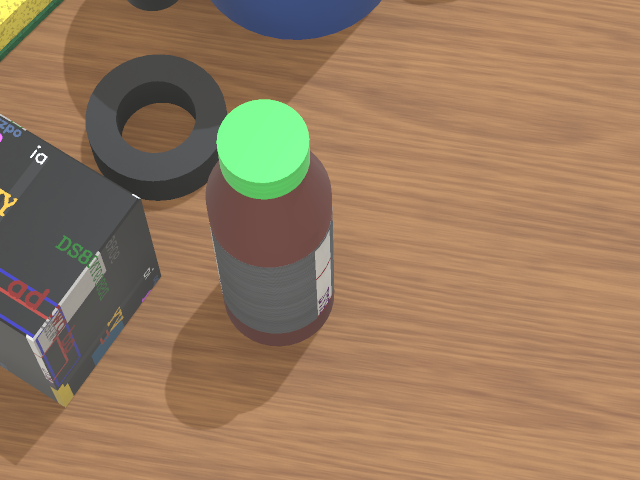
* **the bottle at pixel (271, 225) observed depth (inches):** 23.8
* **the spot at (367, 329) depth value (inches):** 27.8
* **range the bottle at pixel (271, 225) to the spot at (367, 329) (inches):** 4.5
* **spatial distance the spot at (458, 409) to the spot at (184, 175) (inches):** 5.6
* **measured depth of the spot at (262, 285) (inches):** 25.4
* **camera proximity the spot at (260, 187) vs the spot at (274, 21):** spot at (260, 187)
